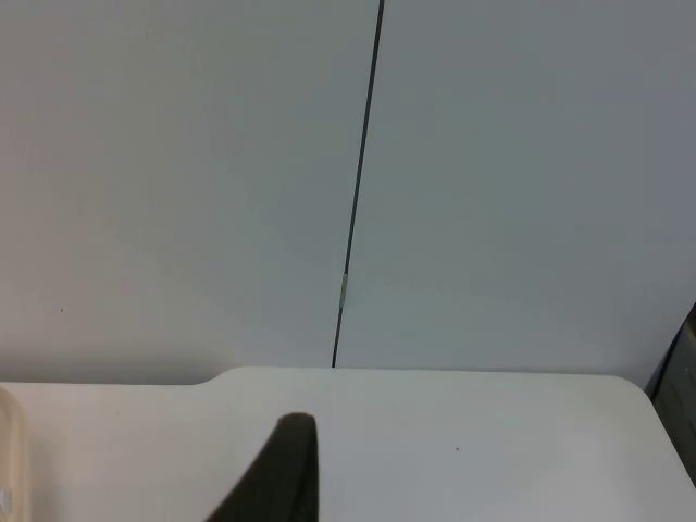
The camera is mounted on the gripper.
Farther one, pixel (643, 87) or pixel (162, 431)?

Pixel (162, 431)

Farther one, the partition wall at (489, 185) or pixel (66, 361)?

Pixel (66, 361)

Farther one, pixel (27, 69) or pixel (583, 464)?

Pixel (583, 464)

